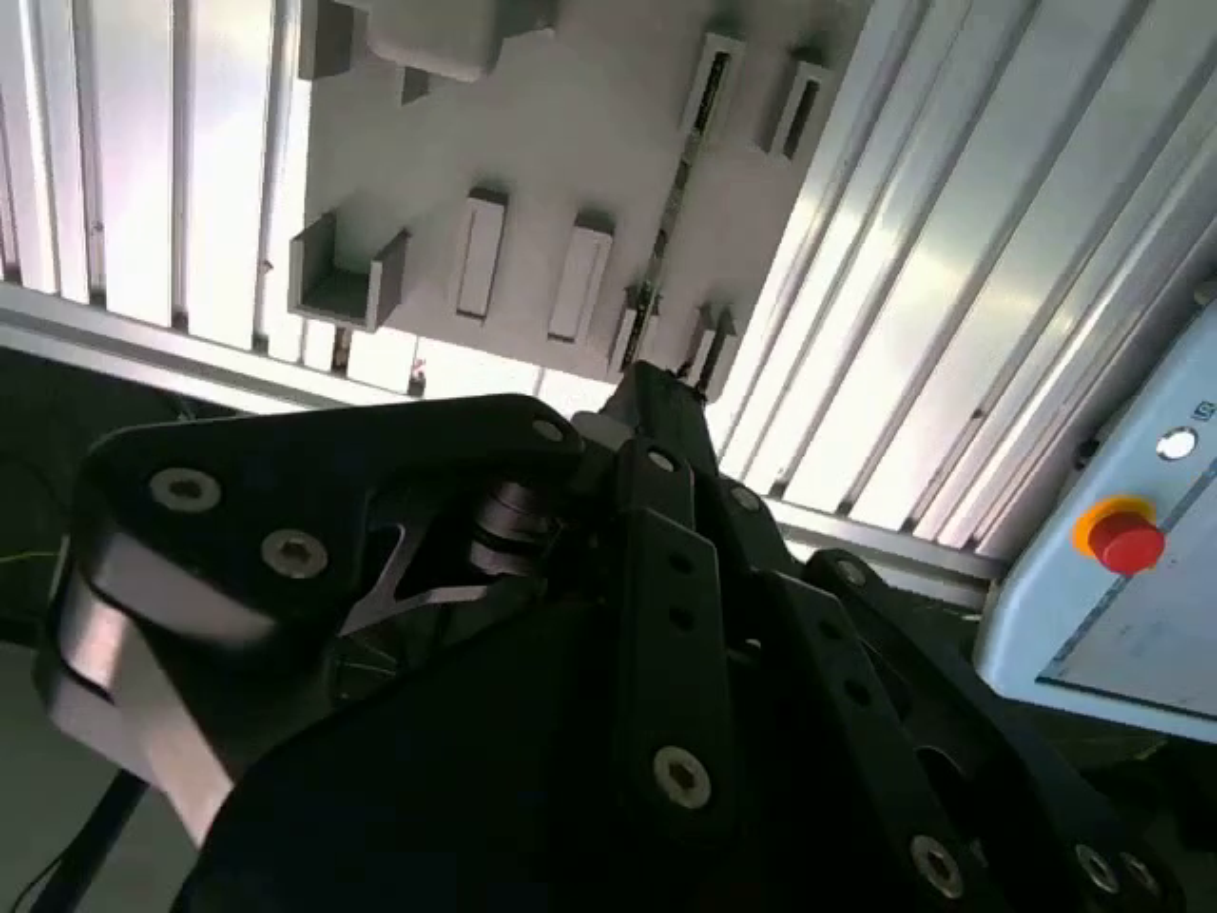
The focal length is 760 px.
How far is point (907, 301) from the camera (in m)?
0.354
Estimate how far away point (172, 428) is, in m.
0.078
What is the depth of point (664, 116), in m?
0.308
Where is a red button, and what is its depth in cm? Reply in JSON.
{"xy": [1126, 541], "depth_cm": 34.9}
